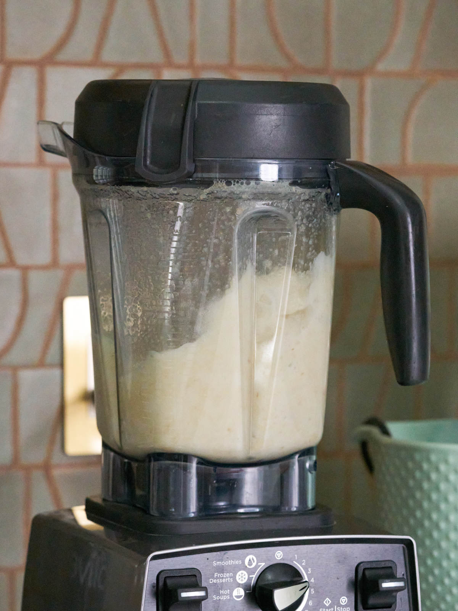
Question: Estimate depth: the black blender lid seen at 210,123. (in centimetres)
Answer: About 70.8 cm

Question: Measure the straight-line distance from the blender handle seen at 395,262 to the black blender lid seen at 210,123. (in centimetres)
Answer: About 13.8 cm

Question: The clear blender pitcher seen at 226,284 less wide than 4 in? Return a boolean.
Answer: False

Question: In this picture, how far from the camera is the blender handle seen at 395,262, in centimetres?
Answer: About 72.8 cm

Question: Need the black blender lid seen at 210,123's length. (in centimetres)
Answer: About 15.9 cm

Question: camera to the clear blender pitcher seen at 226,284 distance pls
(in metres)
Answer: About 0.737 m

